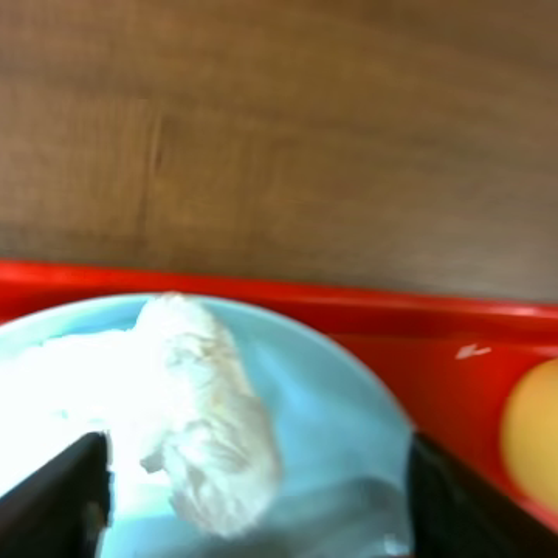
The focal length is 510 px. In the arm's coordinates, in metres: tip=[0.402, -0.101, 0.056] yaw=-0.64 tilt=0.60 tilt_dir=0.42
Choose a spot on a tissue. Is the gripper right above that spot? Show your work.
Tissue: pixel (208, 406)
Where the gripper would land: (249, 452)
Gap right in the picture ≈ -0.007 m
Gap up in the picture ≈ 0.008 m
Picture right, in the arm's axes = (cos(yaw), sin(yaw)) = (cos(-0.64), sin(-0.64)) = (0.802, -0.597)
Picture up, in the arm's axes = (-sin(yaw), cos(yaw)) = (0.597, 0.802)
Move = gap right × picture right + gap up × picture up = -0.007 × (0.802, -0.597) + 0.008 × (0.597, 0.802) = (-0.001, 0.011) m
New position = tip + move = (0.402, -0.101) + (-0.001, 0.011) = (0.401, -0.090) m
Distance to move = √((-0.001)² + 0.011²) = 0.011 m
Lined up (within 0.02 m)? 0.011 < 0.02, so yes
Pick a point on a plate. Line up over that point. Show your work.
Plate: pixel (341, 422)
Where the gripper would land: (249, 452)
Gap right in the picture ≈ 0.040 m
Gap up in the picture ≈ -0.005 m (measured parallel to the ground, though from here the point appears above the landing spot)
Picture right, in the arm's axes = (cos(yaw), sin(yaw)) = (cos(-0.64), sin(-0.64)) = (0.802, -0.597)
Picture up, in the arm's axes = (-sin(yaw), cos(yaw)) = (0.597, 0.802)
Move = gap right × picture right + gap up × picture up = 0.040 × (0.802, -0.597) + (-0.005) × (0.597, 0.802) = (0.029, -0.028) m
New position = tip + move = (0.402, -0.101) + (0.029, -0.028) = (0.431, -0.129) m
Distance to move = √(0.029² + (-0.028)²) = 0.040 m
Already lined up (within 0.02 m)? 0.040 ≥ 0.02, so no
